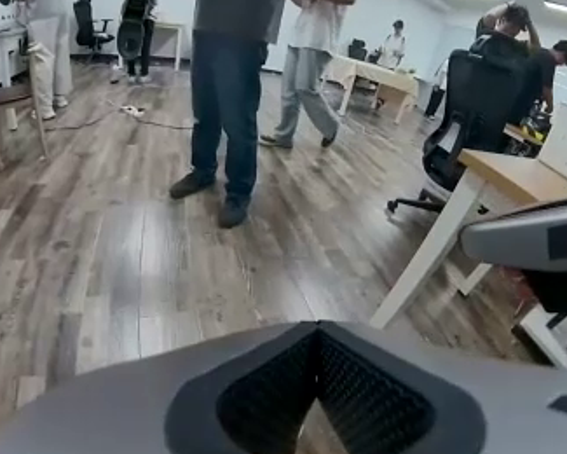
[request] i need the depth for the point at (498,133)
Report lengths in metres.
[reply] 0.92
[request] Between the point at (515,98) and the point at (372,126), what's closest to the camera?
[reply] point at (515,98)
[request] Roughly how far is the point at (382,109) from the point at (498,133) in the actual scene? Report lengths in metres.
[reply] 3.82
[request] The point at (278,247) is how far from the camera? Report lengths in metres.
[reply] 1.23
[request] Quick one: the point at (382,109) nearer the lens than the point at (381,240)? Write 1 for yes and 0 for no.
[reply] 0
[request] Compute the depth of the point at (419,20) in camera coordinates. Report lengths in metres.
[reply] 4.28
